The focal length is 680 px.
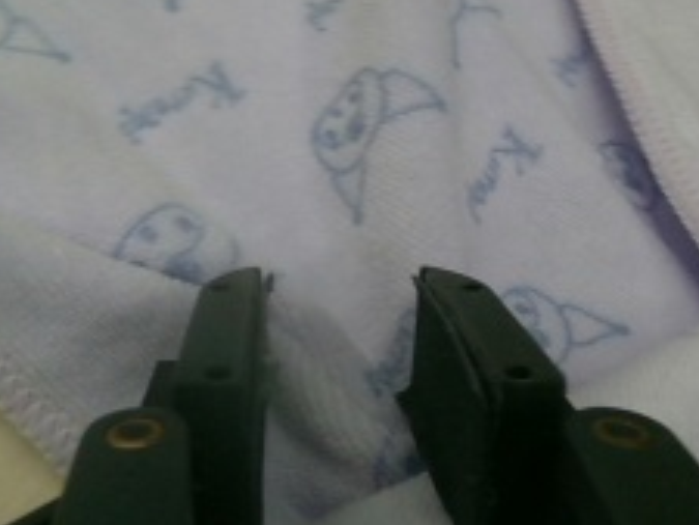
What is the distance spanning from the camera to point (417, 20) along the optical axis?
160 mm

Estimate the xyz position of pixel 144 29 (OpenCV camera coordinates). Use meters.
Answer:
(-0.044, -0.049, 0.140)

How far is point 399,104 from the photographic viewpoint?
0.142 meters

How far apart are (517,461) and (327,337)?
45 mm

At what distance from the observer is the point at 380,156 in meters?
0.133

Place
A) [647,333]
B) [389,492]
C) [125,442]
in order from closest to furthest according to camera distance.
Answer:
[125,442] → [389,492] → [647,333]

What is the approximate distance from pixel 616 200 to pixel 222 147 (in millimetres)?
92

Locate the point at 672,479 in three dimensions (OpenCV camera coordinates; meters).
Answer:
(0.030, 0.020, 0.066)

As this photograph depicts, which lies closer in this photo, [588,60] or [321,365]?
[321,365]

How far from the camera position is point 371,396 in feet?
0.362

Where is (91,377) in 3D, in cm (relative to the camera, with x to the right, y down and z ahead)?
(-3.8, 1.7, 9.6)

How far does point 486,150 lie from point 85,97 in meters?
0.086

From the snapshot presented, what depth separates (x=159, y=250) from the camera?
0.109 metres

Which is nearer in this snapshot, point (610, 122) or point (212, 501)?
point (212, 501)

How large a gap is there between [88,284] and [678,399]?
0.099 meters

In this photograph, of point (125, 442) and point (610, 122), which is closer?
point (125, 442)

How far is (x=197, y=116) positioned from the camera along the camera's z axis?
13.2 centimetres

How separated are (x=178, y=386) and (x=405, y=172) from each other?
0.238ft

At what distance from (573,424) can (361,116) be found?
83 millimetres

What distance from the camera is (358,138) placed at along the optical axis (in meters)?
0.136

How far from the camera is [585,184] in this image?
0.161m

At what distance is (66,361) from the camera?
0.096m

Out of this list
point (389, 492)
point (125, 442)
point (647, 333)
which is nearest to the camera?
point (125, 442)
